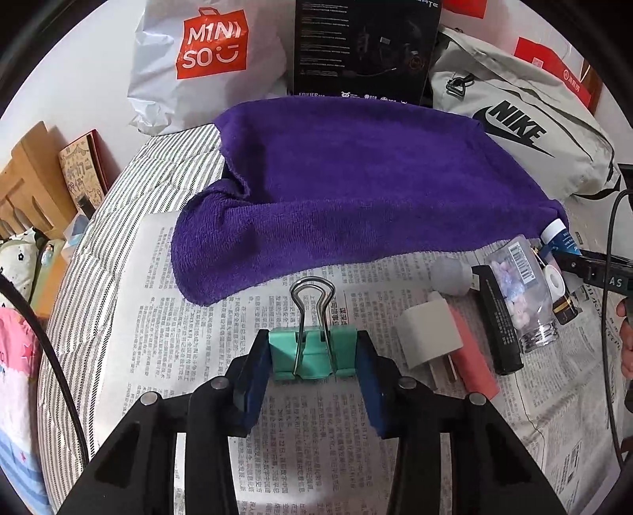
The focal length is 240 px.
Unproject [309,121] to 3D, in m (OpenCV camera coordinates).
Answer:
(-0.005, -0.182, 0.248)

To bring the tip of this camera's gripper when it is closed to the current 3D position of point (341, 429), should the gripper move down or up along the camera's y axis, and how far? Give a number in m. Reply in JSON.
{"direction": "down", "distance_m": 0.040}

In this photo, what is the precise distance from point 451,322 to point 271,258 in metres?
0.107

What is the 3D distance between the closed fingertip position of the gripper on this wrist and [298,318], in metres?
0.014

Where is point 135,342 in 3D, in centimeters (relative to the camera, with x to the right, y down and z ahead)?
(-10.9, 4.2, 11.7)

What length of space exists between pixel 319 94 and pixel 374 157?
0.189m

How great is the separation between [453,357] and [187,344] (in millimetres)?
150

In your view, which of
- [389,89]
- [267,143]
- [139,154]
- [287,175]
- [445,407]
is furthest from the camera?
[389,89]

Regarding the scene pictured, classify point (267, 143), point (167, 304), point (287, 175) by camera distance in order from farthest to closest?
point (267, 143) > point (287, 175) > point (167, 304)

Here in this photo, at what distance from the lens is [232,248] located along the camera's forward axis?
124 millimetres

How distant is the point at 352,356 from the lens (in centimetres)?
11.1

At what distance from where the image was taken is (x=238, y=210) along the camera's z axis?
122mm

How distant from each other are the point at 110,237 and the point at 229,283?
0.145 meters

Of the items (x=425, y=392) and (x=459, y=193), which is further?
(x=459, y=193)

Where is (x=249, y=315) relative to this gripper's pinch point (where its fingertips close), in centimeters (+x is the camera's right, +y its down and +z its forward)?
(-3.5, -1.2, 0.2)

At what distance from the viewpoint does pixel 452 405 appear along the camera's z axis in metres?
0.063

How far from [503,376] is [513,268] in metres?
0.075

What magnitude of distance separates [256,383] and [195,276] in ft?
0.236

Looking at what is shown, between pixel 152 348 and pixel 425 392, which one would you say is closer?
pixel 425 392

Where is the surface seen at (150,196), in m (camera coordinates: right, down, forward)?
(-0.160, -0.078, 0.192)

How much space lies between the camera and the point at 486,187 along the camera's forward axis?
0.210 meters

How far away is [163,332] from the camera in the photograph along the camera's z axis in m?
0.122

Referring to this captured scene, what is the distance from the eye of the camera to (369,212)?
132mm

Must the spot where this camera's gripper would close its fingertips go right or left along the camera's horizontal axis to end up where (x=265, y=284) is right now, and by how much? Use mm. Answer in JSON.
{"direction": "left", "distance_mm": 28}

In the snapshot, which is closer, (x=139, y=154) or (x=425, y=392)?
(x=425, y=392)

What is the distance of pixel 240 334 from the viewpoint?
0.127 m

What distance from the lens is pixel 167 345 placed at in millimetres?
118
